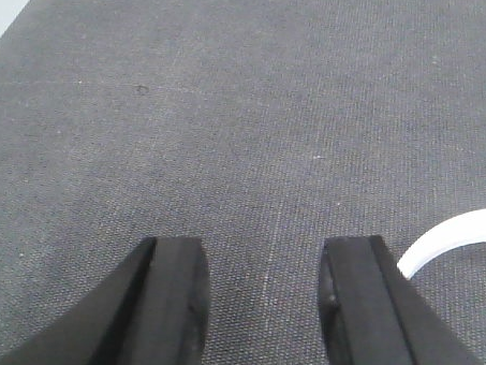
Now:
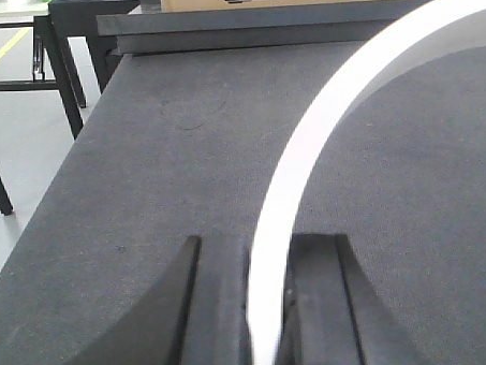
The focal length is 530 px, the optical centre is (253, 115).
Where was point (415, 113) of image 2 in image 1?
out of view
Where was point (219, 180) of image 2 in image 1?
[305, 9]
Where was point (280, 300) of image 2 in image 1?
moved
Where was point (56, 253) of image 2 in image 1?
[43, 76]
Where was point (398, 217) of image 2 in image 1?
out of view
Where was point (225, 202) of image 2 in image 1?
[312, 45]
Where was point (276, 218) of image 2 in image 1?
moved
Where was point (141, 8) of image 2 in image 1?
out of view
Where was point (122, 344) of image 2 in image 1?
on the gripper
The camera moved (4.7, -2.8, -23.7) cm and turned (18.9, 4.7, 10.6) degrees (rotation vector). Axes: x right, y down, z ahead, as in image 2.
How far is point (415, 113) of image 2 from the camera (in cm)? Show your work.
Match in image 1: out of view, so can't triangulate
Depth ≈ 77.0 cm
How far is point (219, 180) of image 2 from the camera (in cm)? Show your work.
Match in image 1: (305, 9)
Lens distortion: small
Without the rotation = (305, 9) rotated by (-18.9, -4.7, -10.6) degrees = (257, 181)
Shift in x = 257 − 219 = 38 px
Pixels from centre = 257 − 253 = 4 px
Depth = (focal length × move right − pixels from centre × move ahead) / shift = (530 × 4.7 − 4 × (-23.7)) / 38 = (2491 − (-94.8)) / 38 = 2585.8 / 38 = 68.0 cm
